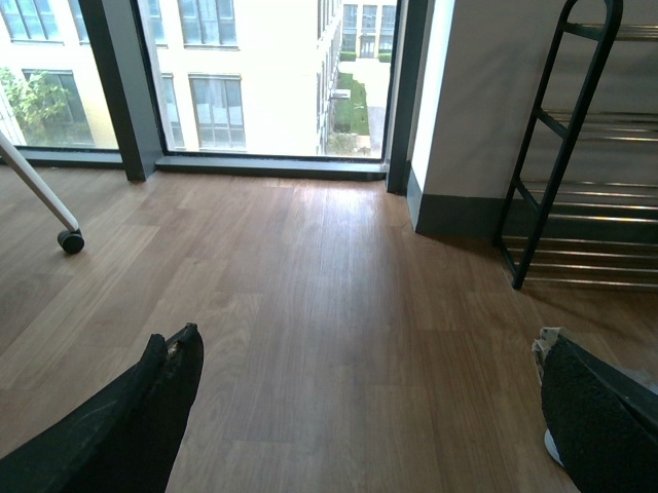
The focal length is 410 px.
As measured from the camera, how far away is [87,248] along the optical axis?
1.022m

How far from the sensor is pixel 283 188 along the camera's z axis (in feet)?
4.455

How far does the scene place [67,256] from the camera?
3.246ft

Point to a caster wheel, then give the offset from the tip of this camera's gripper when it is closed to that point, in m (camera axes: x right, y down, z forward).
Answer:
[69,241], offset (-0.641, -0.047, 0.891)

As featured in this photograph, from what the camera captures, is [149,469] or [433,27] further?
[433,27]

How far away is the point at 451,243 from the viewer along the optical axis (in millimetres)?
1080

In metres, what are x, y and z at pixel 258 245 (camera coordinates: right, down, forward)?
(-0.179, -0.017, 1.049)

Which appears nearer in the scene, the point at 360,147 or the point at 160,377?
the point at 160,377

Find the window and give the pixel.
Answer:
(257, 73)

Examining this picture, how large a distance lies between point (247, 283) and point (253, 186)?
1.793 ft

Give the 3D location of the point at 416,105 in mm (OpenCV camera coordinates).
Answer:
(251, -420, 1166)

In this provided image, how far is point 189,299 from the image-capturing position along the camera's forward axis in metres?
0.864

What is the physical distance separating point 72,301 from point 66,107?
3.230 ft

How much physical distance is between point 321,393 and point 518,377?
0.341m

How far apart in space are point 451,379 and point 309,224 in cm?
60.4

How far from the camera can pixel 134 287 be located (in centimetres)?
89.6

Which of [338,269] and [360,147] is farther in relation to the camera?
[360,147]

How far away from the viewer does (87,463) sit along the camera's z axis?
59 millimetres

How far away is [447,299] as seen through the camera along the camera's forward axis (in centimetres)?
87.6
